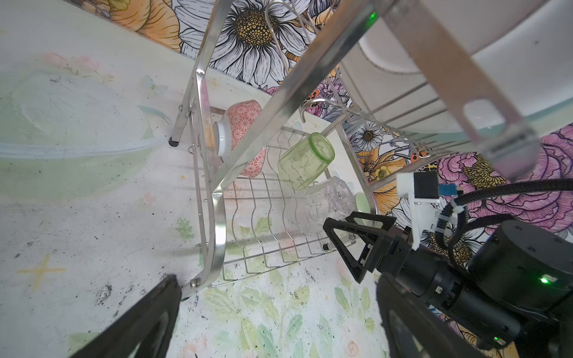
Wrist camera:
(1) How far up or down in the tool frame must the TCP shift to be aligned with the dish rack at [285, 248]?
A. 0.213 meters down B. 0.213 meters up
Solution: A
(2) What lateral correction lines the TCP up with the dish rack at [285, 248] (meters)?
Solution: 0.015 meters right
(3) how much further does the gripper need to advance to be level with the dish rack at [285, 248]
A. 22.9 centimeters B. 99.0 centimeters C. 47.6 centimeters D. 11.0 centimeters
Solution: A
